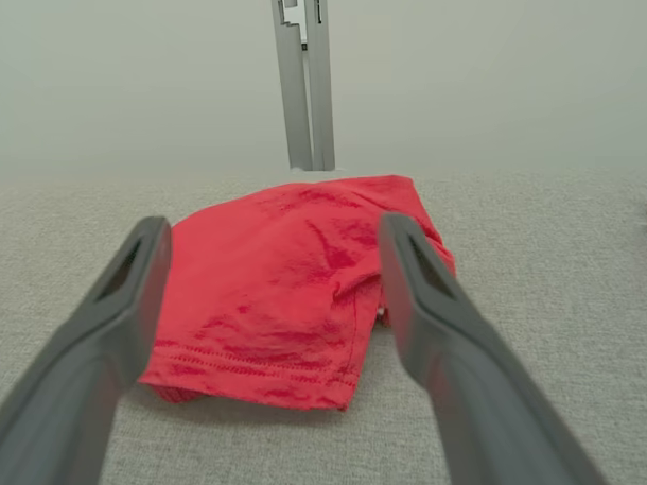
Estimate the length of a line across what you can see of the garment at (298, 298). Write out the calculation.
Actual size ≈ 12.4 cm
Opposite edges: (292, 409), (305, 182)
Apparent size = √((305 − 292)² + (409 − 182)²) = 227 px
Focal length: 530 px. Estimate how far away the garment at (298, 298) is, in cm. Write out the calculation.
Distance from the camera = focal length × actual size ÷ apparent size = 530 × 12.4 ÷ 227 = 29.0 cm
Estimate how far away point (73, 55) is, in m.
0.878
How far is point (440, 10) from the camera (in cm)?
70.2
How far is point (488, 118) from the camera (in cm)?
74.9
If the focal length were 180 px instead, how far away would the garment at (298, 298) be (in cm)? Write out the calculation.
Distance from the camera = focal length × actual size ÷ apparent size = 180 × 12.4 ÷ 227 = 9.8 cm
